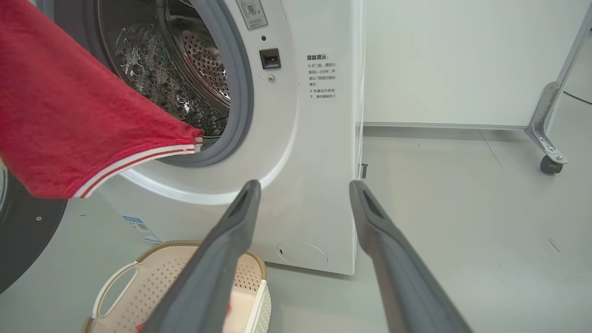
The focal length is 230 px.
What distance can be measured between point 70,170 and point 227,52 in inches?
8.67

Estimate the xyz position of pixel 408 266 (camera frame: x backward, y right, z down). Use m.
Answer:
(-0.069, 0.035, 0.026)

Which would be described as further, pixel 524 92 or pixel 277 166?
pixel 524 92

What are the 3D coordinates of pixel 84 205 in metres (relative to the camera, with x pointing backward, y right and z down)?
(-0.873, -0.833, 0.101)

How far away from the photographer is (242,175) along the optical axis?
1.268 feet

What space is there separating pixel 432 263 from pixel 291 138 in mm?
453

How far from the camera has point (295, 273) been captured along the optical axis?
0.538 m

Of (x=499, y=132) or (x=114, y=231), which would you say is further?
(x=499, y=132)

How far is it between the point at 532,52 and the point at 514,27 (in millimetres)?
90

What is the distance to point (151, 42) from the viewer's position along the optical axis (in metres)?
0.599

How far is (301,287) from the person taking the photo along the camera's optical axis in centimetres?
51.3

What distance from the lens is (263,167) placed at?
36.0cm

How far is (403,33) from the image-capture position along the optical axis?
0.660 meters

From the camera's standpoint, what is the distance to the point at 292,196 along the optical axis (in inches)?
14.35

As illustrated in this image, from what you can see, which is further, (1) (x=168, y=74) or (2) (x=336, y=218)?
(1) (x=168, y=74)

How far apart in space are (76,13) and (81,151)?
23.9 cm

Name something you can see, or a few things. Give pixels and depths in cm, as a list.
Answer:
- angled metal leg (540, 113): 68.8 cm
- plain white panel (462, 60): 66.3 cm
- dark caster wheel (550, 163): 63.9 cm

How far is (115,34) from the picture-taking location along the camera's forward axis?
429 mm
